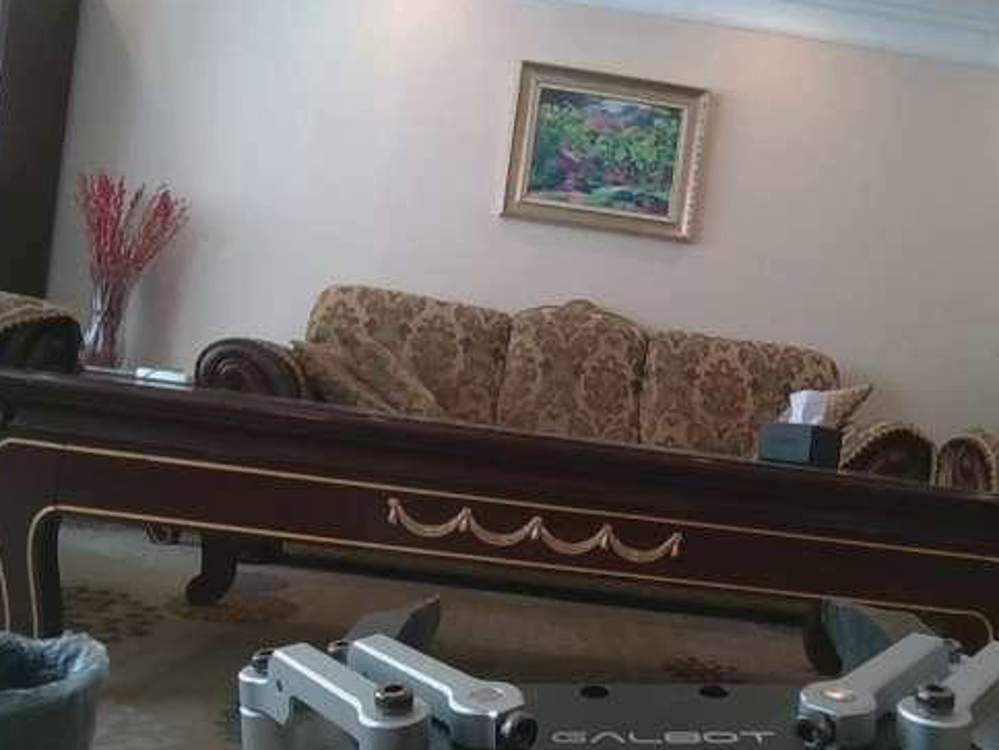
Q: Please check if the gilt-framed landscape painting at (607, 145)'s width goes beyond 40 cm.
A. No
B. Yes
A: B
Q: So how far is the gilt-framed landscape painting at (607, 145) from the trash bin at (19, 693)?
A. 1008 cm
B. 564 cm
C. 1804 cm
D. 315 cm
A: D
Q: From where this photo was taken, how far away is the trash bin at (19, 693)?
A. 33 cm
B. 64 cm
A: B
Q: Tell me how far into the scene the gilt-framed landscape painting at (607, 145) sits, measured from the camera.
A. 695 cm
B. 341 cm
A: B
